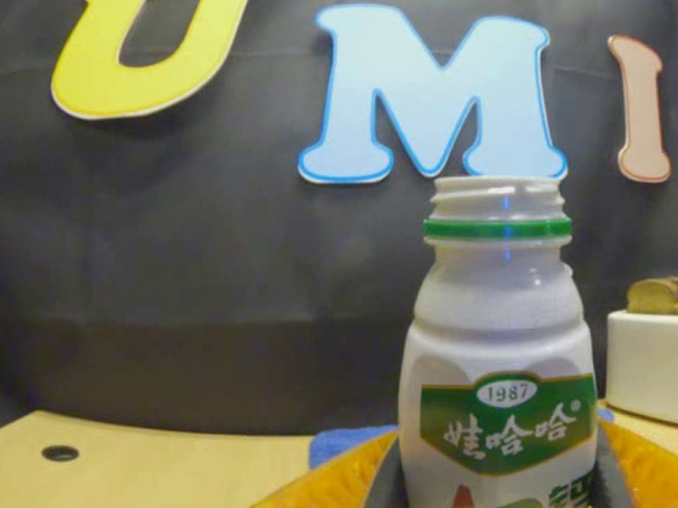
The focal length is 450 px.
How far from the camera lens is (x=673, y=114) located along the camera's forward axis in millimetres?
655

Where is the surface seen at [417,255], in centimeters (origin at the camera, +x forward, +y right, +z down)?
(57.3, 10.1, 0.2)

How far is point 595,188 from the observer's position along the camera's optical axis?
610mm

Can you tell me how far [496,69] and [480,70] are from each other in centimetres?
2.9

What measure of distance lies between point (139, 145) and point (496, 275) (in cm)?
61.7

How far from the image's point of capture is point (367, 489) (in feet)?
0.333

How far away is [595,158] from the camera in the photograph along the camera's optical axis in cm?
61.5

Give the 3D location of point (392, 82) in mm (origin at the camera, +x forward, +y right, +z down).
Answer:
(599, 63, -279)

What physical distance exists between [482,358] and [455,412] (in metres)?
0.017

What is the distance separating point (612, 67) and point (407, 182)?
48.8 centimetres

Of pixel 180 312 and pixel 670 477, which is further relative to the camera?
pixel 180 312

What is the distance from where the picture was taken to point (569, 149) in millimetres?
612

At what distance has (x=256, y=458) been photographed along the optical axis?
51.9cm

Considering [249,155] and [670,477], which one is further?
[249,155]

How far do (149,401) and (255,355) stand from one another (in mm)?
194

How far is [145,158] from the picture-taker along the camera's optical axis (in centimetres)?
58.0

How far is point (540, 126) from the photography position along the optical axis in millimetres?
597

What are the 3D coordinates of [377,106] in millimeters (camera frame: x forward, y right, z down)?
(598, 44, -235)

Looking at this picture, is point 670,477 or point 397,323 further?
point 397,323

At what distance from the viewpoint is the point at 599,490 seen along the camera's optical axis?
8.7 centimetres

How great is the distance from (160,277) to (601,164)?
69.9cm
